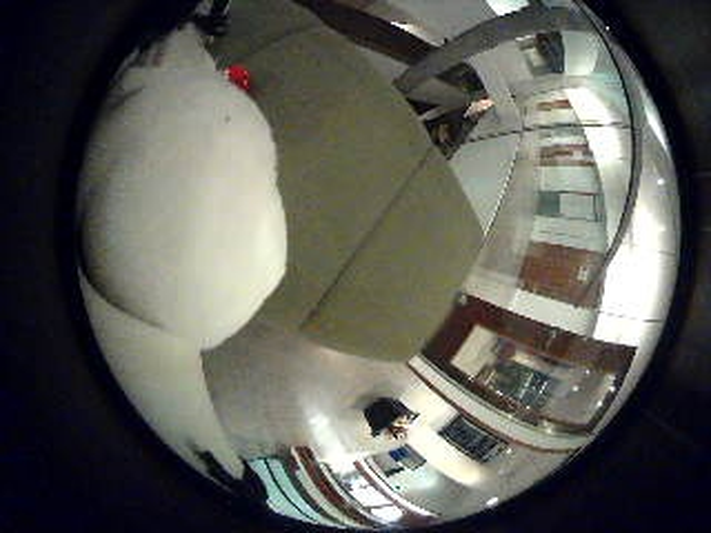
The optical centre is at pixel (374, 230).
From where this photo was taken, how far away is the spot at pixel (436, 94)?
approx. 454.0 centimetres
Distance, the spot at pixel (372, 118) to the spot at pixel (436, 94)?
approx. 622.0 centimetres
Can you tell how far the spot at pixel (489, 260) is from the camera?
approx. 172.8 centimetres
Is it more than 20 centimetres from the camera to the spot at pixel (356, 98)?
yes
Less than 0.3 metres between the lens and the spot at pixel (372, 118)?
no
